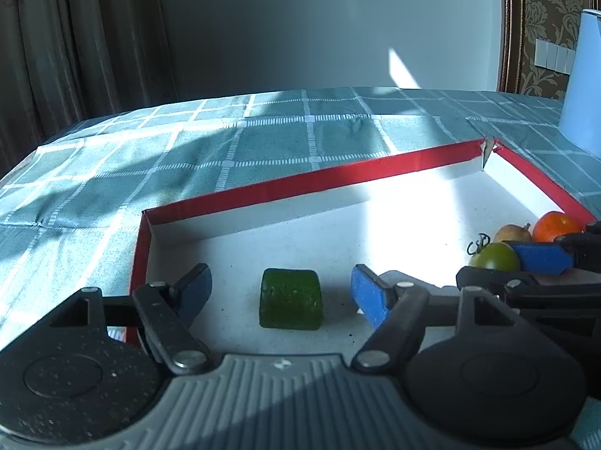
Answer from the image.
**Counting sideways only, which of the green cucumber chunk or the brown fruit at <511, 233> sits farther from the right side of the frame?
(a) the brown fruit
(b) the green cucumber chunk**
b

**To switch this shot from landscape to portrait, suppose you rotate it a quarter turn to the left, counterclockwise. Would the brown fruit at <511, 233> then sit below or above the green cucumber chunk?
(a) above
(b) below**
a

